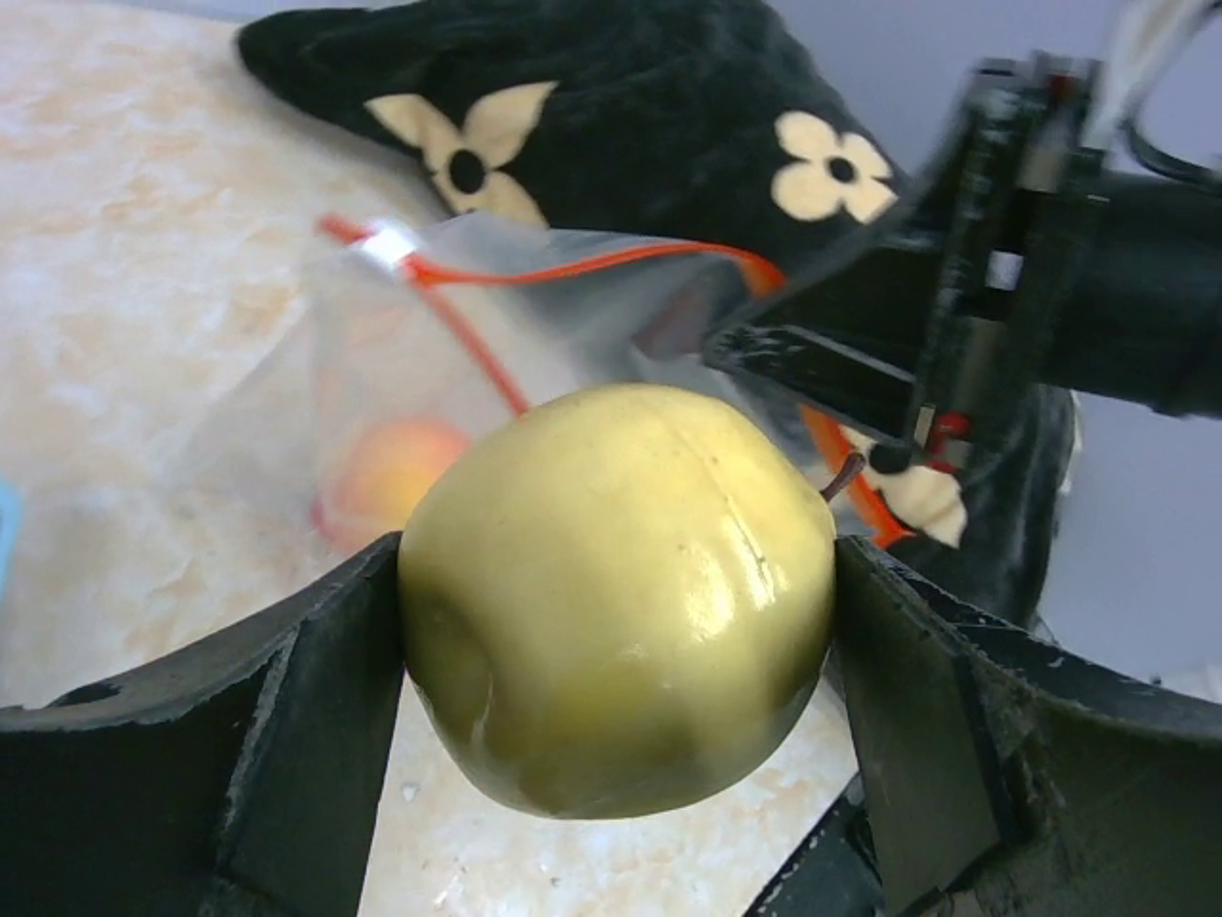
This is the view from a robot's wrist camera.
Does the width of the yellow fruit near [617, 568] exceed 150 millimeters?
A: Yes
B: No
B
Give me the depth of the yellow fruit near [617, 568].
A: 70 millimeters
B: 108 millimeters
B
